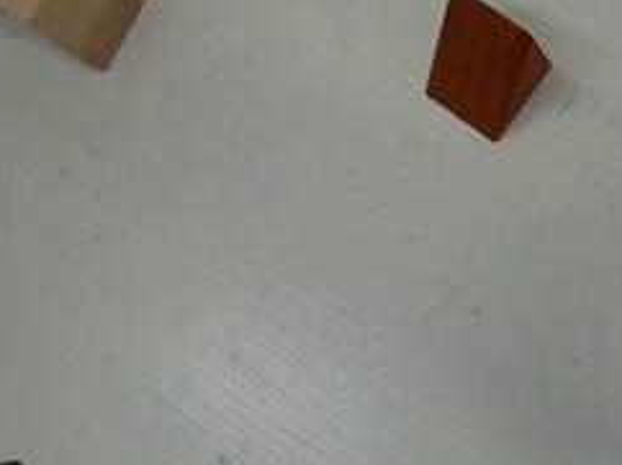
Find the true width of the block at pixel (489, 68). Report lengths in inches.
Just about 1.2 inches.

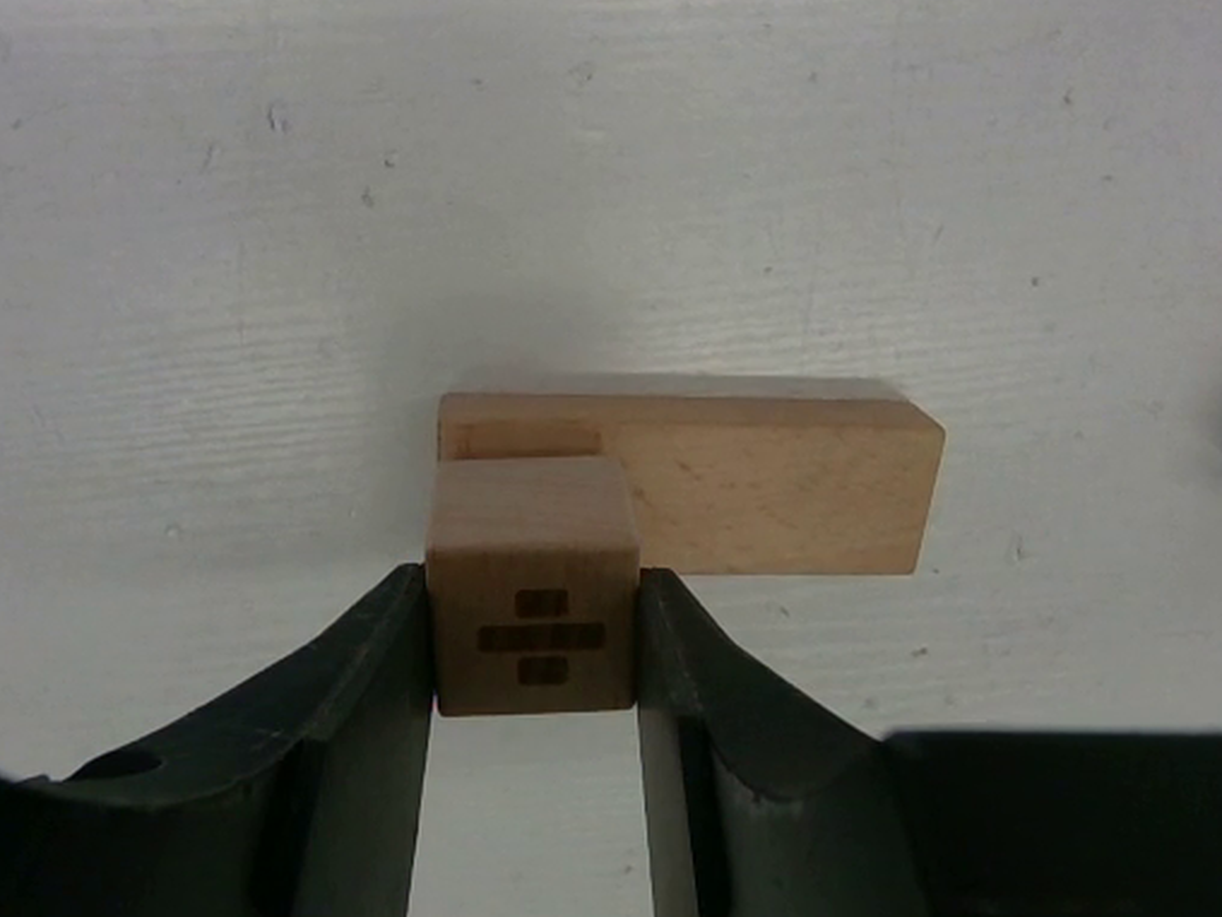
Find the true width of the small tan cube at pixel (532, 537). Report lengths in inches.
Just about 1.1 inches.

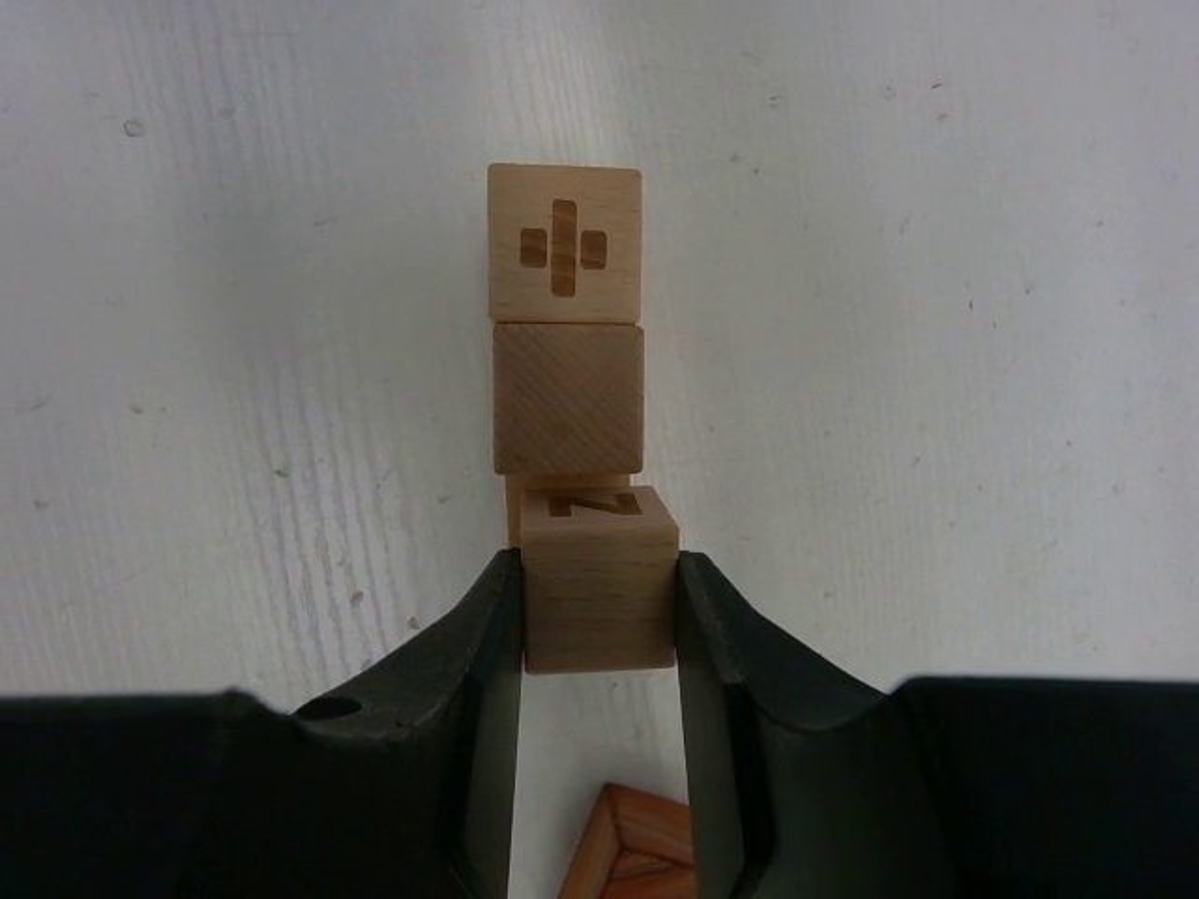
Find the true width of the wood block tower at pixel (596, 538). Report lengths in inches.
Just about 1.2 inches.

